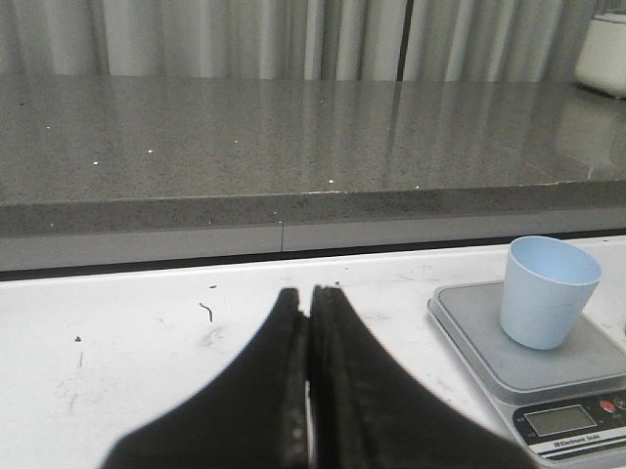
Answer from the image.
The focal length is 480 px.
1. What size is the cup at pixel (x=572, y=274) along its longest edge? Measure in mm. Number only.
102
